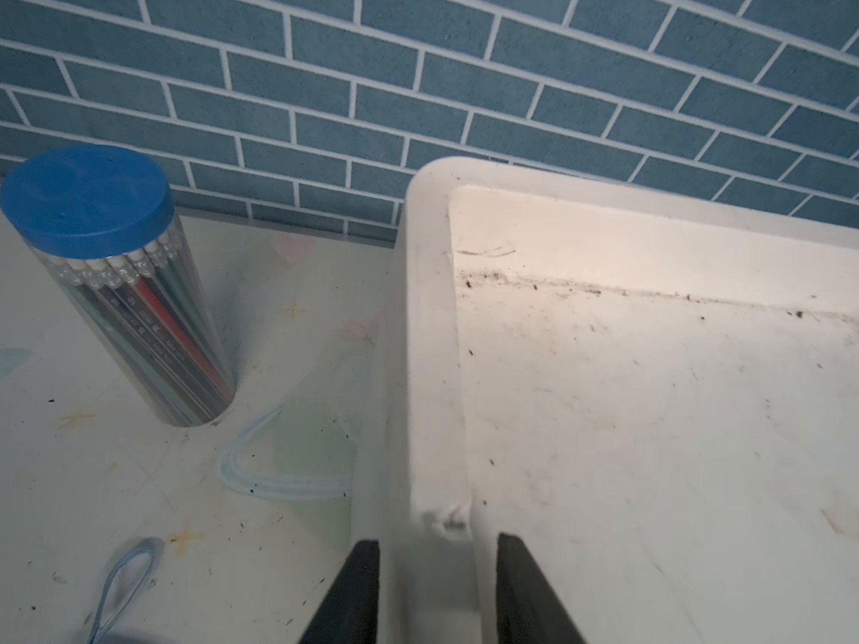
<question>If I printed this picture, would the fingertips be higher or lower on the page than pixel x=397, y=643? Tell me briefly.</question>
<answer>In the picture, the fingertips appear higher than pixel x=397, y=643.</answer>
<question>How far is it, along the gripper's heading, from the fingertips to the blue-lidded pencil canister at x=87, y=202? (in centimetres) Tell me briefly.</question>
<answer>13.2cm.</answer>
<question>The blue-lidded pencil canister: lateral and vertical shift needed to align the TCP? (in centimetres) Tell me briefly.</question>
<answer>I'd say 17.1cm left and 5.3cm up.</answer>
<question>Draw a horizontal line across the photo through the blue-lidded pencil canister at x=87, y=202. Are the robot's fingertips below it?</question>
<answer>Yes.</answer>
